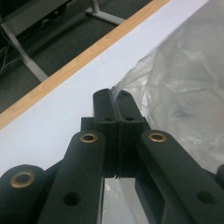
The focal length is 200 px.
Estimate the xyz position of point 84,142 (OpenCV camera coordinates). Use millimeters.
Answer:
(-11, 12, 77)

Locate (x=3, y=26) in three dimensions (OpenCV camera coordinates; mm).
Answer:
(-755, -594, 1346)

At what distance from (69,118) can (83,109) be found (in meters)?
0.03

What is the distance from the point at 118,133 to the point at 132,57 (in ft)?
1.01

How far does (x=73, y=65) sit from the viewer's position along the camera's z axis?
0.42 metres

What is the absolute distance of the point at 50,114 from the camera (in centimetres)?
33.3

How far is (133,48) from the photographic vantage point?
388mm

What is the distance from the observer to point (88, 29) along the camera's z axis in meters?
1.73

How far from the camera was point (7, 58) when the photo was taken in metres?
1.69

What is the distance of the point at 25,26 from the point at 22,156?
148.8 centimetres

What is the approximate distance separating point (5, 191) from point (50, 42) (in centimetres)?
186.7

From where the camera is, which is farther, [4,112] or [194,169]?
[4,112]

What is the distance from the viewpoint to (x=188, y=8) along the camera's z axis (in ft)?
1.40

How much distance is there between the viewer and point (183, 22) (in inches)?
15.51

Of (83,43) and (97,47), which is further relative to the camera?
(83,43)

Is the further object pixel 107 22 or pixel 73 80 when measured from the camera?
pixel 107 22

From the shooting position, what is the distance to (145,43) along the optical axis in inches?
15.39
